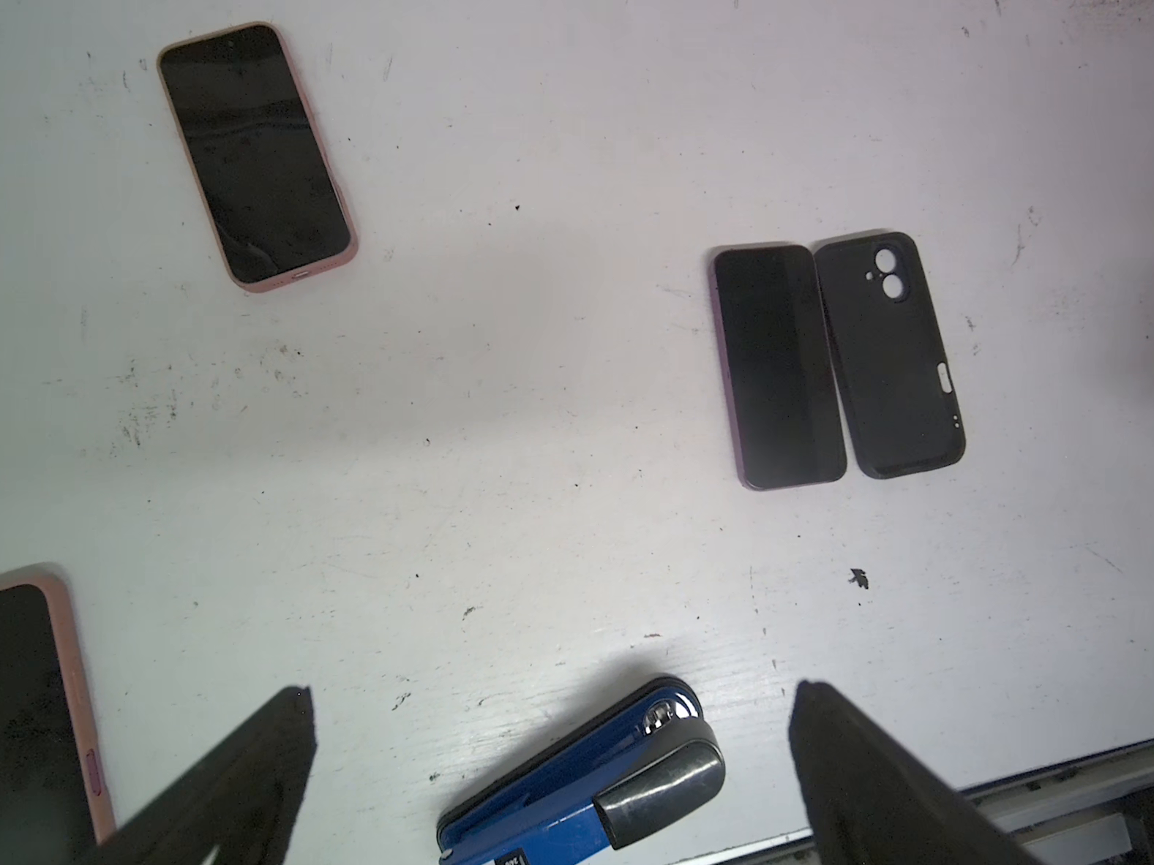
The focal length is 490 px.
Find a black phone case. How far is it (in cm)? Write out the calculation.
Position in the image: (885, 336)
Edges: (861, 238), (916, 472)
Size in pixels = sqrt((916 - 861)**2 + (472 - 238)**2) = 240 px
Real size ~ 15.3 cm
Distance = focal length * real size / size in pixels = 490 * 15.3 / 240 = 31.2 cm
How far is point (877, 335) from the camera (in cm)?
33.2
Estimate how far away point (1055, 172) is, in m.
0.372
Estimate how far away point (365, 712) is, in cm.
27.0
